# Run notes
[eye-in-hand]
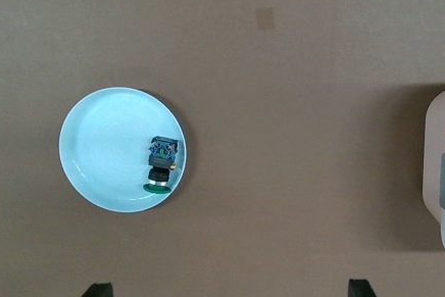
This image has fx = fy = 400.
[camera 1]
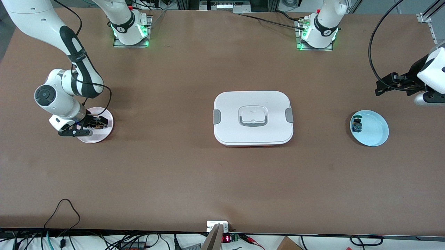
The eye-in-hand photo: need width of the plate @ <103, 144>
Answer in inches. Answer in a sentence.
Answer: My estimate is 7.2in.
